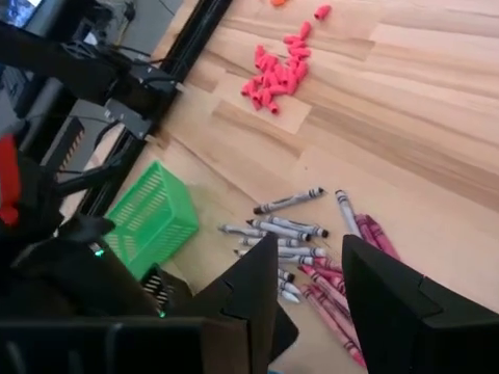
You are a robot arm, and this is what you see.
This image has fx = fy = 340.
For a loop over y counting up from 0 in top-left-origin pixel coordinates, which is reached first, the pink crayon seen at (349,346) or the grey-white crayon seen at (342,198)?
the grey-white crayon
Would shifting the gripper to the left, as the camera sees it, shrink its sideways misalignment with the red crayon seen at (361,218)?
no
